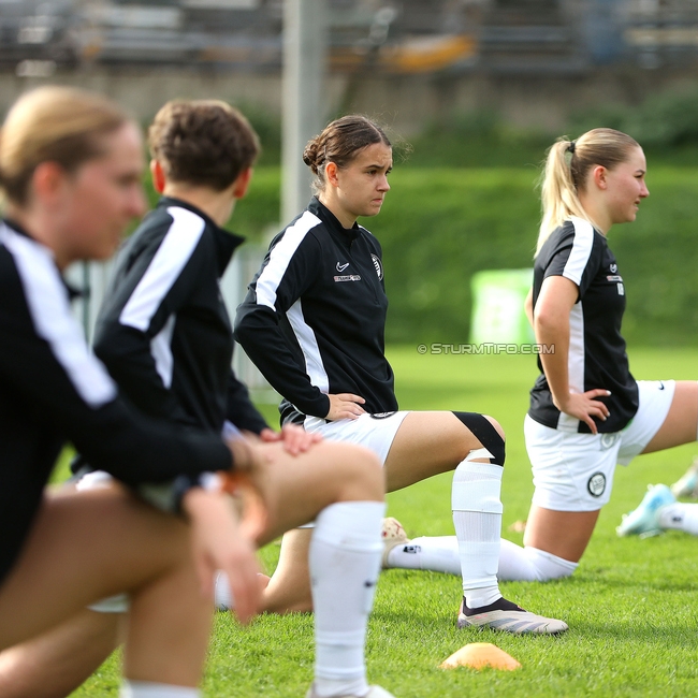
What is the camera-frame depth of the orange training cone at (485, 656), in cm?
751.6
